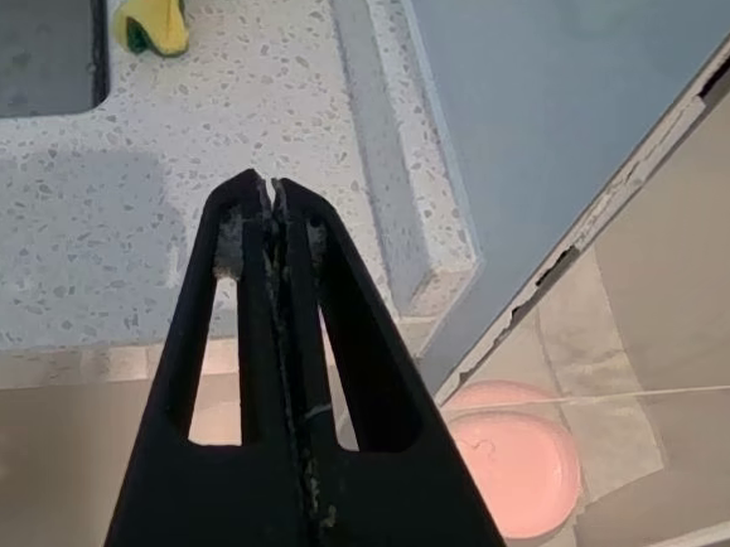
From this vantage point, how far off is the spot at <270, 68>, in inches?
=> 13.7
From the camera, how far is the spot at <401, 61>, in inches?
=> 12.3
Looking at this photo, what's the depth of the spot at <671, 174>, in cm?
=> 20.3
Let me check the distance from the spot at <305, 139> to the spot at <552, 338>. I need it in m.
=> 0.122
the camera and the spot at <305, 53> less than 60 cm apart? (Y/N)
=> Y.
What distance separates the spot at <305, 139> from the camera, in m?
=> 0.335
